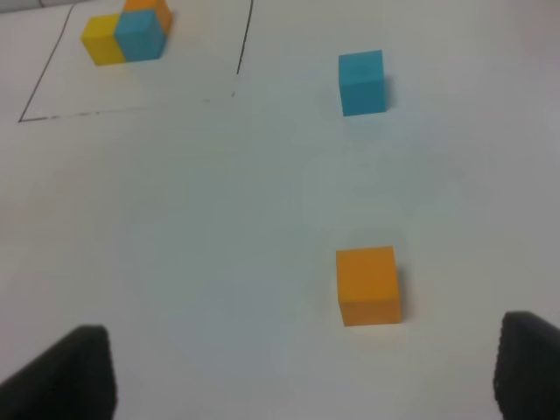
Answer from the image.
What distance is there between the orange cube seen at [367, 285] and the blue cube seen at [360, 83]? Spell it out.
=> Twenty centimetres.
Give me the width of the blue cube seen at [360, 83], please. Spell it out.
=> Four centimetres.
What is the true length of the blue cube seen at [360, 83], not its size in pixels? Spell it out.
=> Six centimetres.
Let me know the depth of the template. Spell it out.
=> Sixty centimetres.
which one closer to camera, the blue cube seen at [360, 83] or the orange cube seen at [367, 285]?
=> The orange cube.
